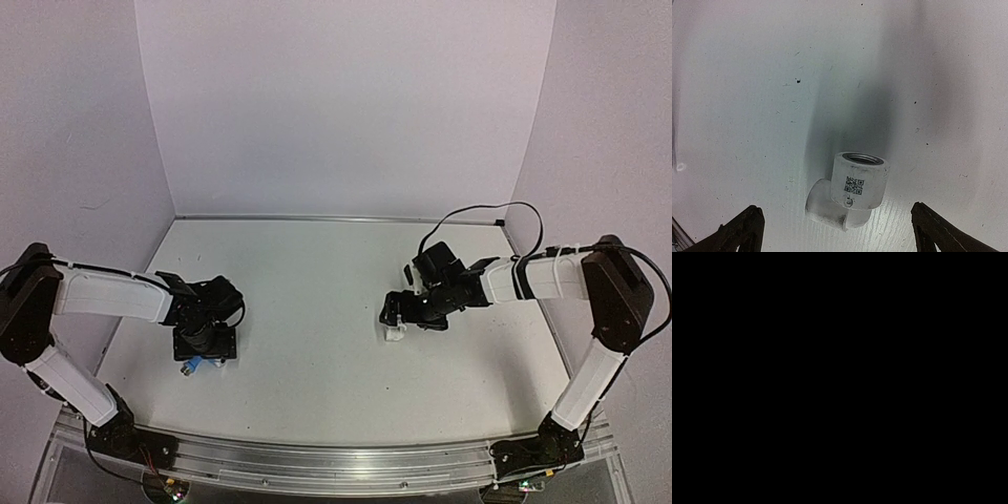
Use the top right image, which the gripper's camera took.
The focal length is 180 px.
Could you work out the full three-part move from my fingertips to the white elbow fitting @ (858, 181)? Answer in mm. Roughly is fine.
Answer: right by 11 mm, up by 14 mm, forward by 15 mm
